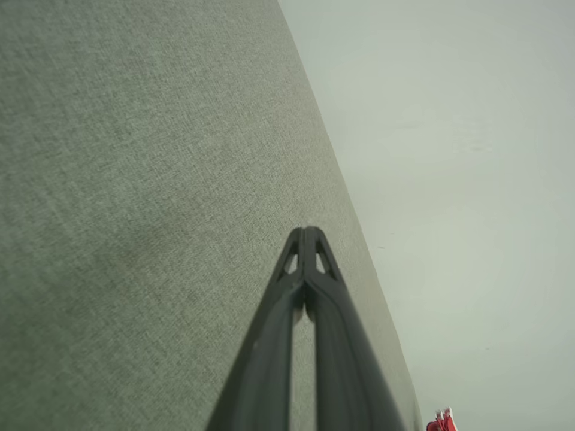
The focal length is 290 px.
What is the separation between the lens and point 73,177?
0.353 feet

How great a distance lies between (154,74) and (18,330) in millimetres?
122

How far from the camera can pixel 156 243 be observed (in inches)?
5.15

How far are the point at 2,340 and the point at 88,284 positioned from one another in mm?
29

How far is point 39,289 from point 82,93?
0.247 ft

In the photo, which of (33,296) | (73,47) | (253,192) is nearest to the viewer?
(33,296)

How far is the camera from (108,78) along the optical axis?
0.409 ft

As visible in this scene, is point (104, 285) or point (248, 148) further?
point (248, 148)

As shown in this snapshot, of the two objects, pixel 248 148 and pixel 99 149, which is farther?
pixel 248 148

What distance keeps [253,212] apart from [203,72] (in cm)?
9.1

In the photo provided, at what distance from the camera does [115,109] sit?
0.410 feet

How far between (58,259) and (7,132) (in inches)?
1.73

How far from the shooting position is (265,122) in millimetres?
236

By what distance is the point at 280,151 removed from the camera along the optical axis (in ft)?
0.81

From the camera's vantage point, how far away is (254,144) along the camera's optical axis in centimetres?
21.3

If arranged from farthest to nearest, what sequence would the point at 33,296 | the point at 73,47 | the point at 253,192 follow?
the point at 253,192 > the point at 73,47 > the point at 33,296

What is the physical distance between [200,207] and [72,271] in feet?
0.22

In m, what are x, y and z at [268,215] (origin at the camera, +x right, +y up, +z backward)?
(-0.014, -0.001, -0.210)

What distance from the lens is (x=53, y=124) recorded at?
0.342ft

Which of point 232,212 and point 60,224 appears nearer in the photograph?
point 60,224

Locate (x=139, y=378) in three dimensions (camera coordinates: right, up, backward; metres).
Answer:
(-0.060, -0.066, -0.113)

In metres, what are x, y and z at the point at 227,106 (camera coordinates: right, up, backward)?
(-0.039, 0.071, -0.194)

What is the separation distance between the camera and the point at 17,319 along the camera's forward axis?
86 mm
